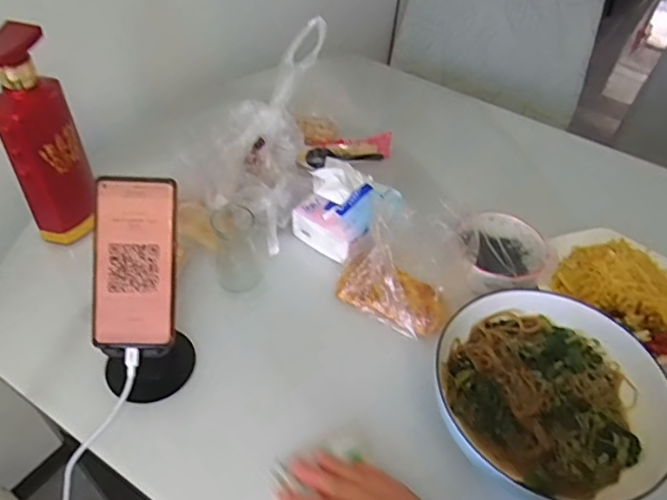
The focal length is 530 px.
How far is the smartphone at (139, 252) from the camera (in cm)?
50.5
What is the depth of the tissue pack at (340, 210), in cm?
71.9
